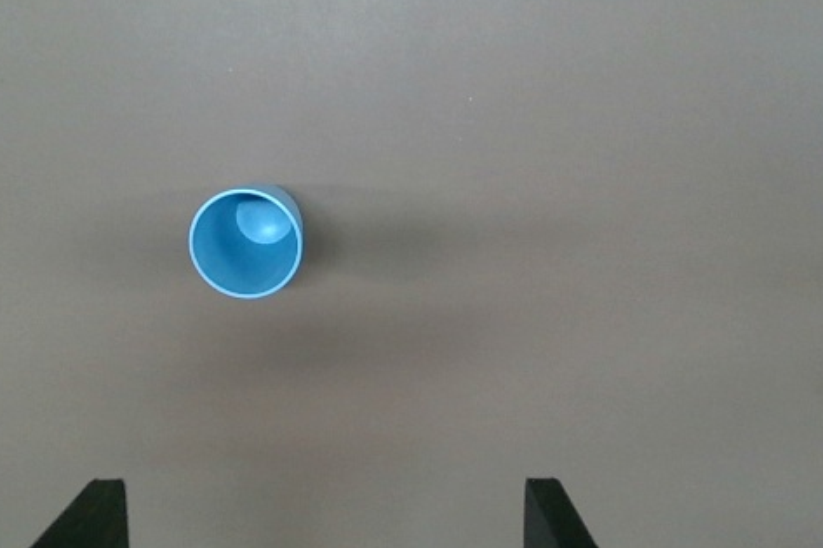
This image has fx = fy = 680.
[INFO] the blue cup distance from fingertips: 0.422 metres
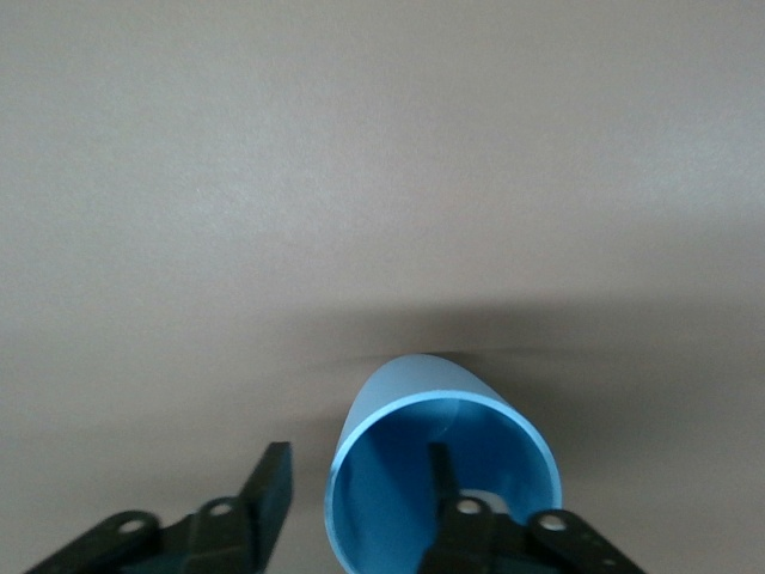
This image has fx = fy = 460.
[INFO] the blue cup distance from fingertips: 0.067 metres
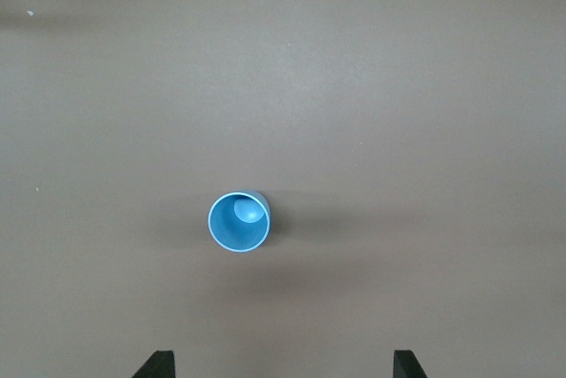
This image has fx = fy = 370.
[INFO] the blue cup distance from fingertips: 0.428 metres
